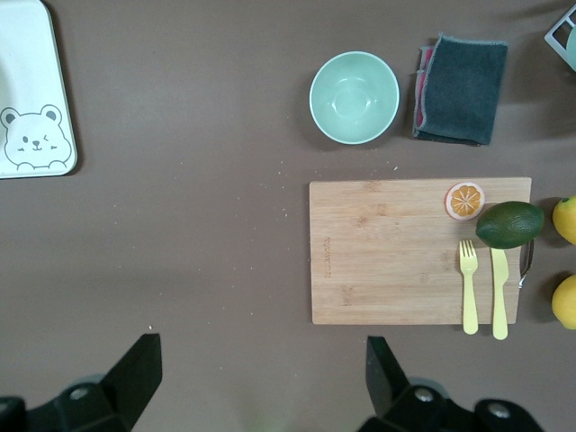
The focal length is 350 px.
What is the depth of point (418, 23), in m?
0.493
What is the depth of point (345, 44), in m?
0.506
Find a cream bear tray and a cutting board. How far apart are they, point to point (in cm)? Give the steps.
Cream bear tray: pixel (37, 137), depth ≈ 56.3 cm
Cutting board: pixel (384, 238), depth ≈ 54.3 cm
Gap in the image plane ≈ 58.4 cm
Depth gap = 56.3 − 54.3 = 2.0 cm
Distance = √(gap in the image plane² + depth gap²) = √(58.4² + 2.0²) = 58.4 cm
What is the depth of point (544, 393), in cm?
59.4
